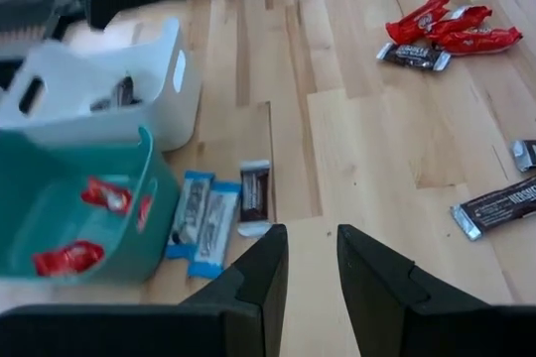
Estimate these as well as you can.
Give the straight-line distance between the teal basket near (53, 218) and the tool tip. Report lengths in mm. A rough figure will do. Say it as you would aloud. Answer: three hundred sixty-one millimetres
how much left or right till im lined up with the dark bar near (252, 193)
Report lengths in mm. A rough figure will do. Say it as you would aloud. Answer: left forty-one millimetres
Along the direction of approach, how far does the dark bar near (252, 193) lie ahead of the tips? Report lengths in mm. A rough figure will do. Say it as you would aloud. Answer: one hundred ninety-three millimetres
